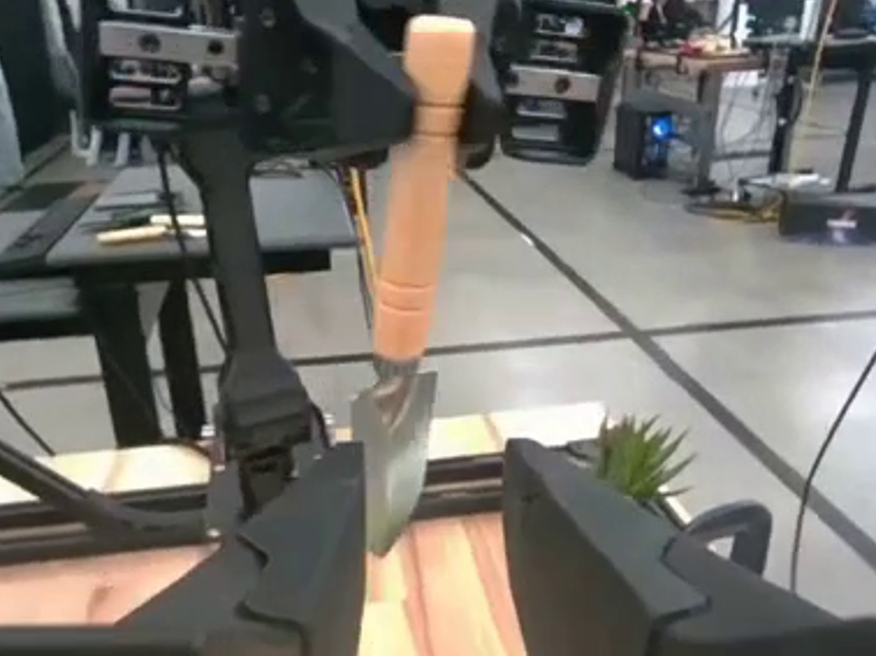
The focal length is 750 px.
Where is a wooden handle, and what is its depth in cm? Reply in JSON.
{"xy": [436, 35], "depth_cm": 18.1}
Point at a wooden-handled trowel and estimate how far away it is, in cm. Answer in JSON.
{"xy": [397, 404], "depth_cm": 23.7}
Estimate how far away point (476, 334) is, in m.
3.192
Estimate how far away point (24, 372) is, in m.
3.001
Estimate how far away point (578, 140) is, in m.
0.286
